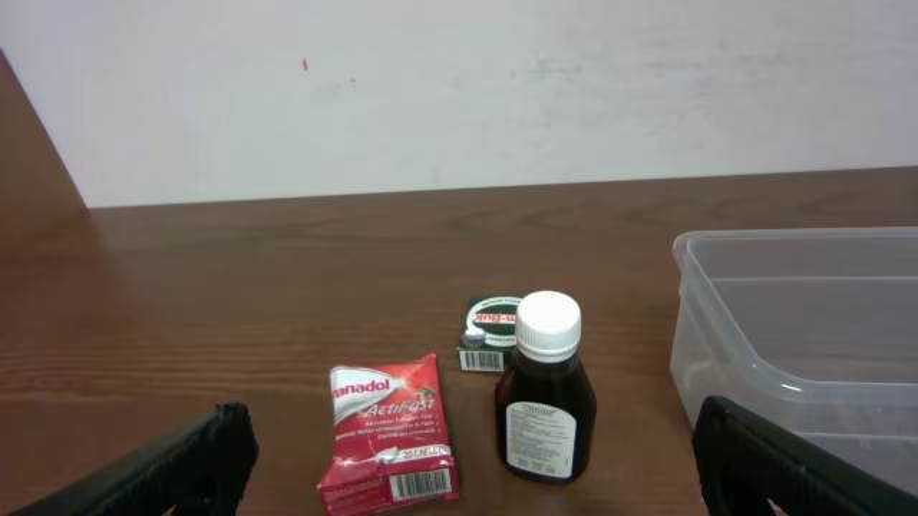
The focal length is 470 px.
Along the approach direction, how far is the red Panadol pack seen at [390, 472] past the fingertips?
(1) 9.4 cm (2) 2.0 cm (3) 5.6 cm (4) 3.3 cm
(1)
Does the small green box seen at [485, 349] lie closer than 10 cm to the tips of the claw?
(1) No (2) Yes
(1)
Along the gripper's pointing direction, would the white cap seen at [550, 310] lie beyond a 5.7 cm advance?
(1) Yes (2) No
(1)
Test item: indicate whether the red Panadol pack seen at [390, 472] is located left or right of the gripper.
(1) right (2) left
(2)
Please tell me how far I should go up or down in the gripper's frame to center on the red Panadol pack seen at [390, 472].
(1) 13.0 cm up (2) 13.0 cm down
(2)
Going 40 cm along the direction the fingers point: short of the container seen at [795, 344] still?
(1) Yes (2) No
(2)
